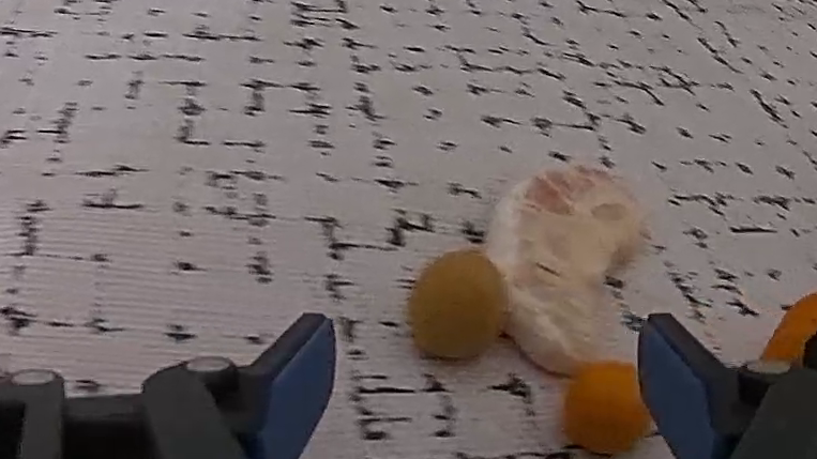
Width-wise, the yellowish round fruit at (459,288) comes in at 0.026 m.
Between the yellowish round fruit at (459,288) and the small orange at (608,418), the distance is 0.050 m.
